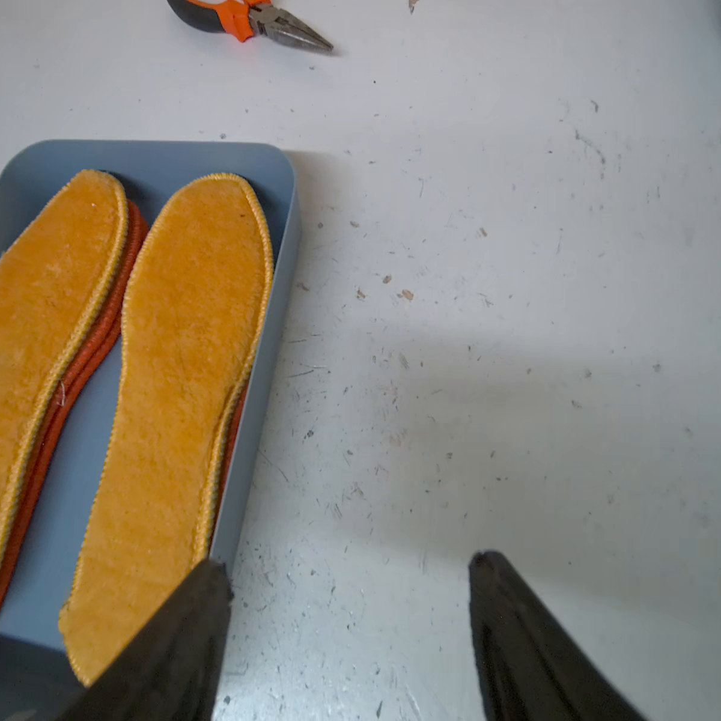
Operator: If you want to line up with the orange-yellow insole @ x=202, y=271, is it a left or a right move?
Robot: Left.
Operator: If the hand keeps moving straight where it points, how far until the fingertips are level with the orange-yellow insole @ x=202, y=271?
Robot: 15 centimetres.
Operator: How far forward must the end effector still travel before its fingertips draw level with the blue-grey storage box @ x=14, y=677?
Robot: 4 centimetres.
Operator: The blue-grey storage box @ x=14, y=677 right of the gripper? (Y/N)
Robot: N.
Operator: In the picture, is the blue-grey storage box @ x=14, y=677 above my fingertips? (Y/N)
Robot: N.
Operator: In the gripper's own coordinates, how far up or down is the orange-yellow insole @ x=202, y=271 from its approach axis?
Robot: 3 centimetres up.
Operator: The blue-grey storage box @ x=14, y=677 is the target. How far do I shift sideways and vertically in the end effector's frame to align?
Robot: 16 centimetres left and 12 centimetres down.
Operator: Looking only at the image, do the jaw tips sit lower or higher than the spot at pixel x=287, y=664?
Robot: Higher.
